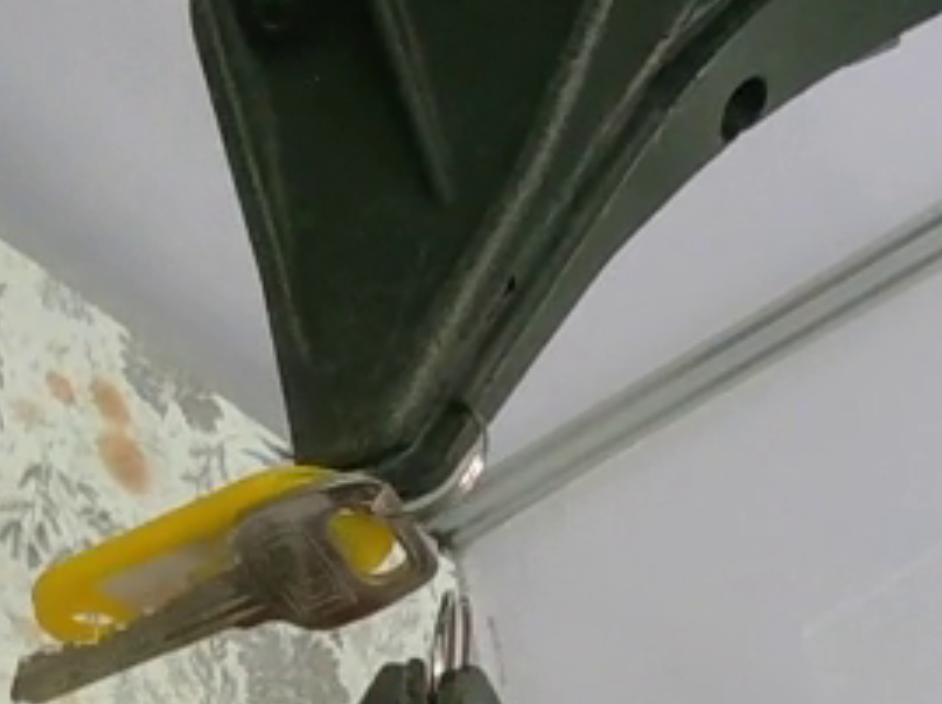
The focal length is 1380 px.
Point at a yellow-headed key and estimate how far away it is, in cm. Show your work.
Position in the image: (229, 565)
Edges: (35, 616), (415, 520)
Apparent span = sqrt((415 - 35)^2 + (616 - 520)^2) = 392 px
True span ≈ 4.7 cm
Distance from the camera = focal length * true span / apparent span = 1380 * 4.7 / 392 = 16.5 cm
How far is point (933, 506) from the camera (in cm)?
88.4
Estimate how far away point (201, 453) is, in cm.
85.4
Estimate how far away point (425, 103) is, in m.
0.17
